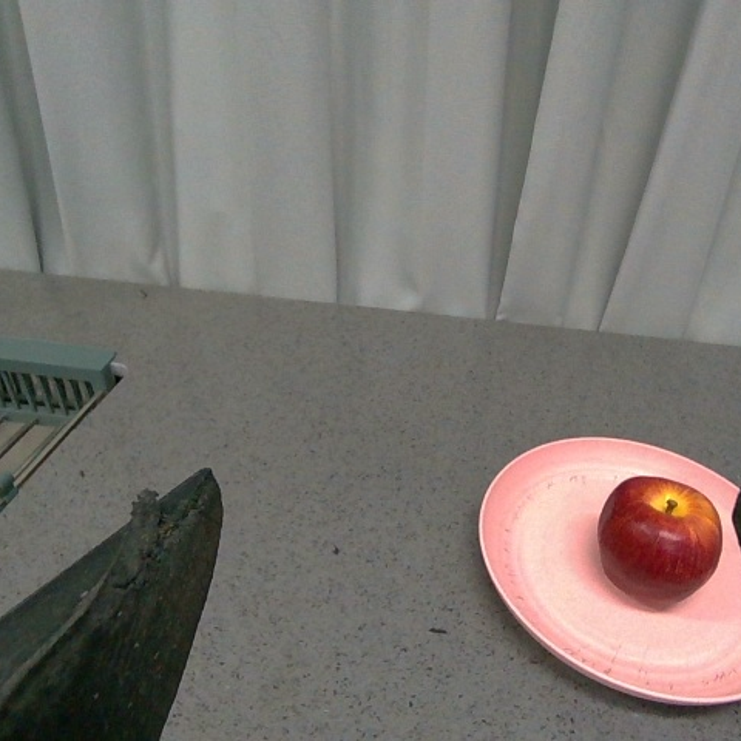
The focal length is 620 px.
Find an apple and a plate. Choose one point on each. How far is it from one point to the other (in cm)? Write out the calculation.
Apple: pixel (658, 524), depth ~ 38.7 cm
Plate: pixel (700, 652), depth ~ 39.2 cm
Offset across the image ~ 8.9 cm
Depth offset = 39.2 - 38.7 = 0.5 cm
Distance = sqrt(offset across the image**2 + depth offset**2) = sqrt(8.9**2 + 0.5**2) = 8.9 cm
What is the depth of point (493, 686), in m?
0.367
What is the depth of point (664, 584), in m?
0.384
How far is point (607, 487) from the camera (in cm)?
51.1
